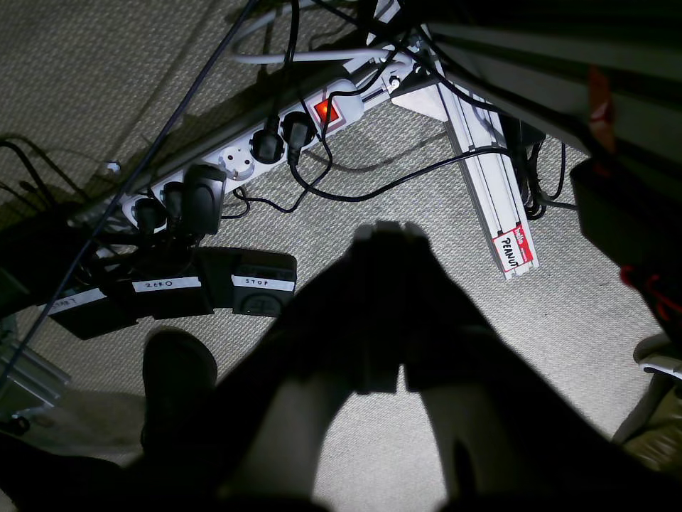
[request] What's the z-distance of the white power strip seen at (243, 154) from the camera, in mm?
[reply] 480 mm.
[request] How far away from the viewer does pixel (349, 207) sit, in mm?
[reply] 548 mm.
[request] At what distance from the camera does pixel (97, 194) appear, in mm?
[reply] 556 mm.
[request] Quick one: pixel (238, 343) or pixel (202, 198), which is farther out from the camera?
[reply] Pixel (238, 343).
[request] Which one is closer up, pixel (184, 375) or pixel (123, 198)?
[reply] Pixel (123, 198).
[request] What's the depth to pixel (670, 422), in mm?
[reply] 723 mm.
